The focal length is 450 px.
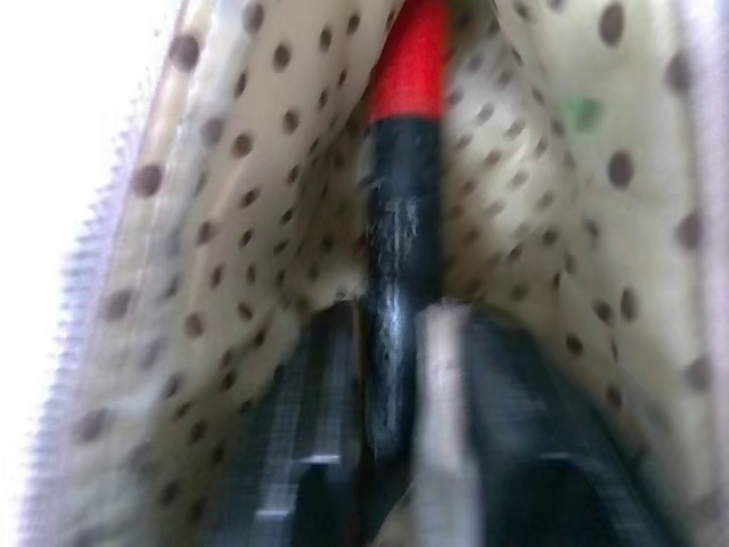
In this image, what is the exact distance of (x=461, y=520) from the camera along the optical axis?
0.064 meters

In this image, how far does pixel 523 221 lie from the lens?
0.107 metres

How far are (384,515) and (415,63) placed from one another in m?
0.087

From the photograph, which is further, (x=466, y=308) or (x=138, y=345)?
(x=466, y=308)

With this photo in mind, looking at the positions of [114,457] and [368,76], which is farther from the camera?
[368,76]

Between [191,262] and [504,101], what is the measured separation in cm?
8.4

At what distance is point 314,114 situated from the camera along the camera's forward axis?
8.6 cm

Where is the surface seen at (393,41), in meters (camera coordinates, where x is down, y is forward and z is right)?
(-0.046, 0.089, 0.007)

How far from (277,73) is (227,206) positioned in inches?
0.86

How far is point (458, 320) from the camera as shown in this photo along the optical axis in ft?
0.268

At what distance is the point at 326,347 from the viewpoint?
76 mm

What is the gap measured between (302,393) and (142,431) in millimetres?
24

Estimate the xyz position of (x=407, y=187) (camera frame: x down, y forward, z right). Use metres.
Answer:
(-0.017, 0.089, 0.009)

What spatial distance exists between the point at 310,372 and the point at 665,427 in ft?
0.171

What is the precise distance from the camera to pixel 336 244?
107mm

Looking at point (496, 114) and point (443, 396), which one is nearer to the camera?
point (443, 396)

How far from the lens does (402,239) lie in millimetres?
89

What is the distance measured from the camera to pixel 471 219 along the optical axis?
4.26 inches

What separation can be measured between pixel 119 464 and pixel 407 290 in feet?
0.183

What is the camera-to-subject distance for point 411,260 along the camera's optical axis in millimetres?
89

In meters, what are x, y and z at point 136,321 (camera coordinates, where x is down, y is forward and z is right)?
(0.007, 0.060, -0.030)
